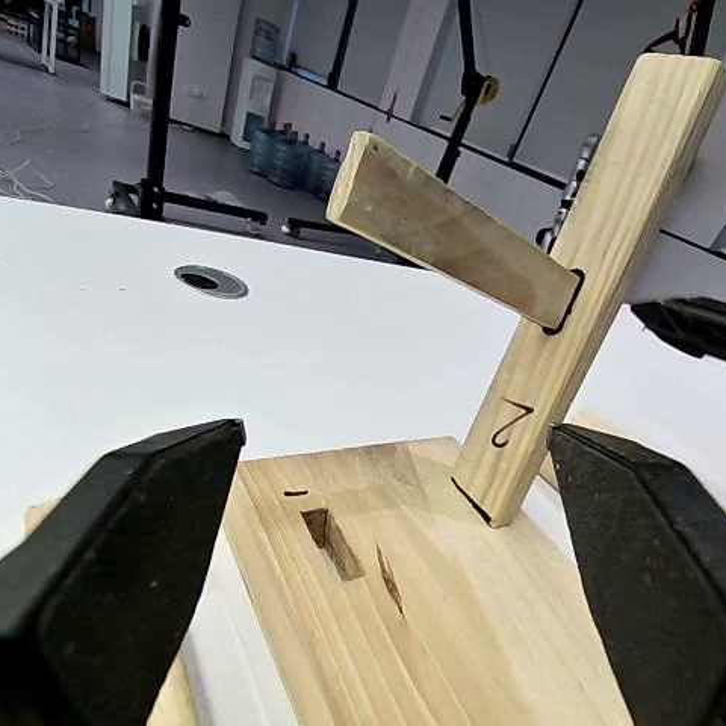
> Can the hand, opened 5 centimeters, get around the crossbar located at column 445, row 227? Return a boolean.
True
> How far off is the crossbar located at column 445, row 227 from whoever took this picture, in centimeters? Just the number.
15
